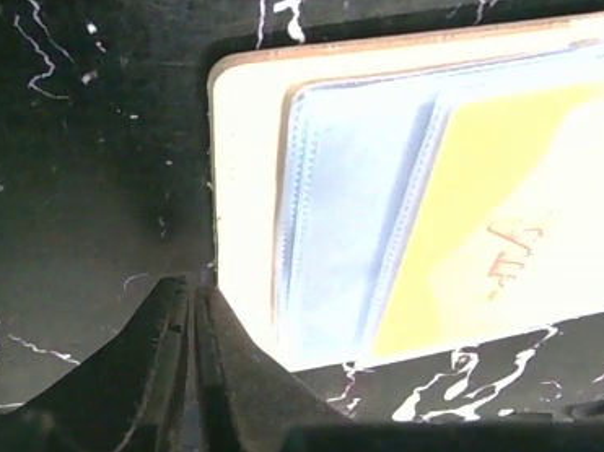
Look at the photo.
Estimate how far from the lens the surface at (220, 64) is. 0.110 m
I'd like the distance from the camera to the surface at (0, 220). 0.126 m
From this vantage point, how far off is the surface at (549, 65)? 0.127 m
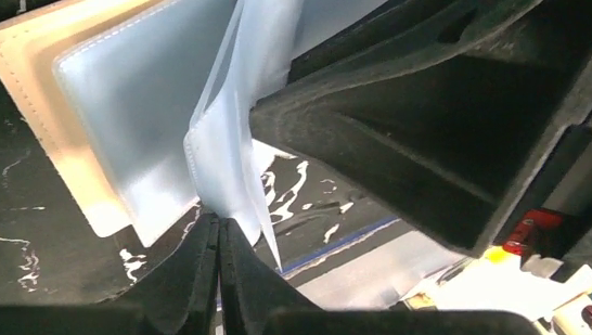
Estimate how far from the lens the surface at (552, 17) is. 0.097 m
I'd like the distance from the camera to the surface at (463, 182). 0.126 m
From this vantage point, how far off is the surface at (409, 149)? 0.131 m
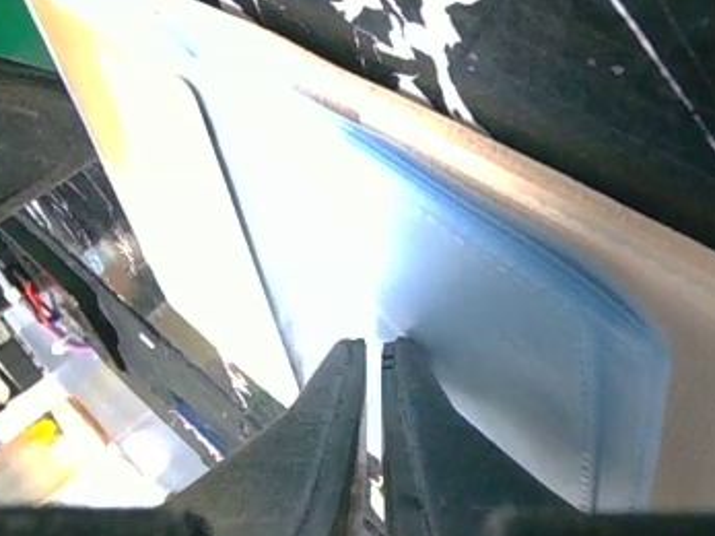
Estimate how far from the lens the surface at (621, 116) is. 0.082 m
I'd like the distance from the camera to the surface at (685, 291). 0.082 m
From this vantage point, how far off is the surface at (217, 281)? 0.195 m
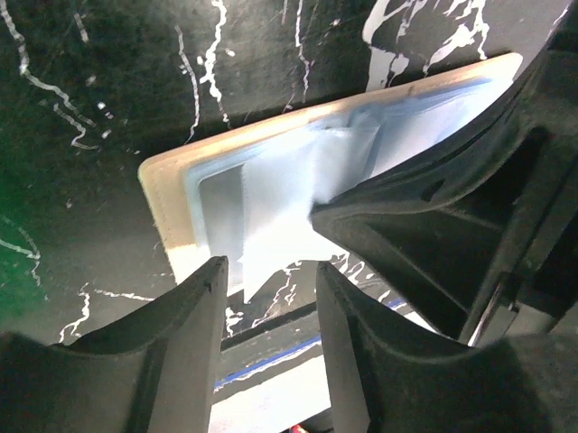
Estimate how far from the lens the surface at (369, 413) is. 0.065 m
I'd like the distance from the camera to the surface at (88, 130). 0.104 m
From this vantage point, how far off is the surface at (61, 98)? 0.095 m
